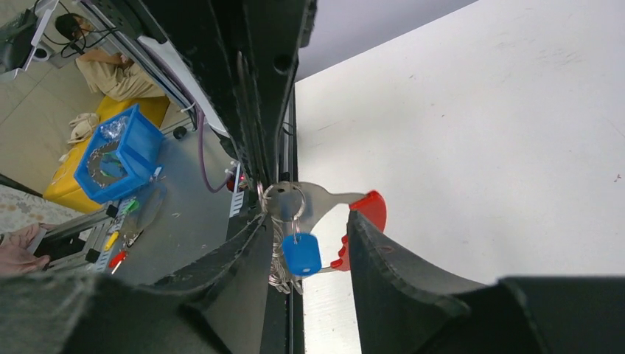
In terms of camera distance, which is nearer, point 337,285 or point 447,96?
point 337,285

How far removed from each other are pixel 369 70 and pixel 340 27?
0.141 metres

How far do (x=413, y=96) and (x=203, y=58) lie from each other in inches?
21.00

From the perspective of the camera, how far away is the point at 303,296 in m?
0.450

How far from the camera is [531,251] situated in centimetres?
35.8

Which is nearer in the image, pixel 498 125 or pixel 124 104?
pixel 498 125

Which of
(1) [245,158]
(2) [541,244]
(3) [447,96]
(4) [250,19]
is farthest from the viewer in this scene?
(3) [447,96]

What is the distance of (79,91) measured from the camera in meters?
2.691

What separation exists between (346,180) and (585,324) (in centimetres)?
51.2

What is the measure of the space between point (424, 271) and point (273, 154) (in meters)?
0.103

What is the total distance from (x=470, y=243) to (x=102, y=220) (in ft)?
2.821

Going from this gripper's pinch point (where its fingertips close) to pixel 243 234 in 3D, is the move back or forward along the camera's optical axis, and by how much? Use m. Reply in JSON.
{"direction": "back", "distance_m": 0.041}

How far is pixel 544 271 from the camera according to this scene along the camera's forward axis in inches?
13.44

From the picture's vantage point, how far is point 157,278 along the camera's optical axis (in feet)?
1.993

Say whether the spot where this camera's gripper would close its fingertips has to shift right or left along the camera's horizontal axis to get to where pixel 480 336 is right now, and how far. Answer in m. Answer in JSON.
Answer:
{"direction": "right", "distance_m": 0.022}

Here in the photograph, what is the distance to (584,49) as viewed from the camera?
483 mm

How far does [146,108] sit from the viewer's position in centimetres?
256.3

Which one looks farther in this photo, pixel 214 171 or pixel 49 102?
pixel 49 102

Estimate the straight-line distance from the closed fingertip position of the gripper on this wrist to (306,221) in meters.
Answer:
0.037

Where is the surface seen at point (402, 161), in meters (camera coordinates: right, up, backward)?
(0.144, 0.029, -0.511)

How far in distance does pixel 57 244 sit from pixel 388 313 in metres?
1.053

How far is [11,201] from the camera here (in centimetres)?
207.0

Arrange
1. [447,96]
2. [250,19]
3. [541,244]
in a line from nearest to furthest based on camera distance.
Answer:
[250,19] → [541,244] → [447,96]

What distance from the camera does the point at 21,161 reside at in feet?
7.341

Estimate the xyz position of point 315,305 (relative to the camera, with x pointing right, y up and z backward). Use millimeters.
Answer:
(4, -172, -433)

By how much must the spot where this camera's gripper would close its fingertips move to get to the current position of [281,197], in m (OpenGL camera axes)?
(-0.016, 0.008, -0.026)

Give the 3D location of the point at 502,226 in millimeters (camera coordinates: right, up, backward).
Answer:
(232, -57, -387)
